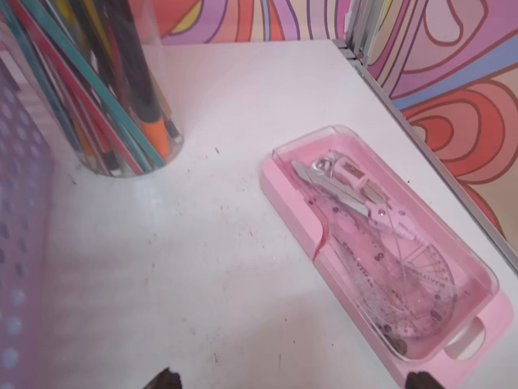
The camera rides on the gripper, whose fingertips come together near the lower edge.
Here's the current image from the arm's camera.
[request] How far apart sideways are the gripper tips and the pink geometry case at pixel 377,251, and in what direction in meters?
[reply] right by 0.056 metres
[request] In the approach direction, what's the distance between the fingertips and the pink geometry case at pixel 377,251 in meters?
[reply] around 0.113 metres
